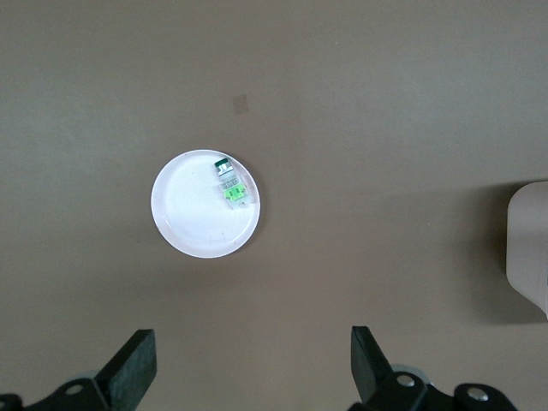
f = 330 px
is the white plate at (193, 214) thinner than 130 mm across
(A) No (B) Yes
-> A
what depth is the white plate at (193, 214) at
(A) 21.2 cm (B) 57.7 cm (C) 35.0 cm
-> B
